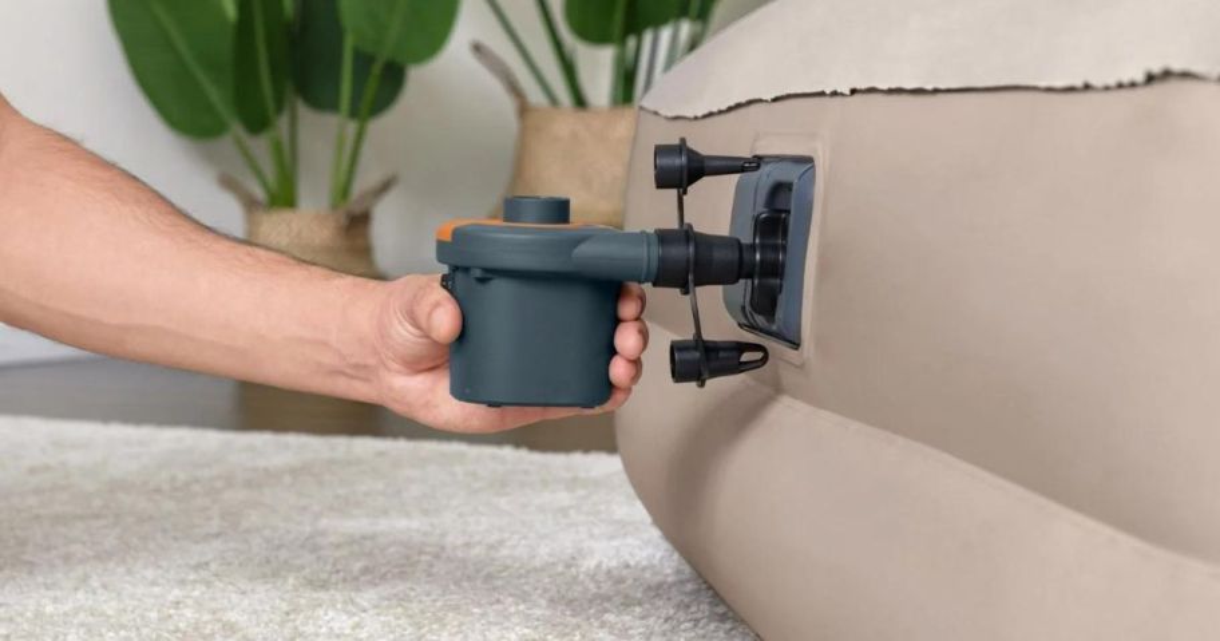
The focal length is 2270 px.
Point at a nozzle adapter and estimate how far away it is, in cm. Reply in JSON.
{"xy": [693, 165], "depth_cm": 134.6}
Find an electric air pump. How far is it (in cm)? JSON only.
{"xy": [586, 270], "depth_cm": 124.9}
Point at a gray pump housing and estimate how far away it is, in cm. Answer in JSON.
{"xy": [538, 304], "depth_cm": 126.7}
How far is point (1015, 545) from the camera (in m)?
1.097
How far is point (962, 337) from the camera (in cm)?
112.9
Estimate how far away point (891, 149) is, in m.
1.193
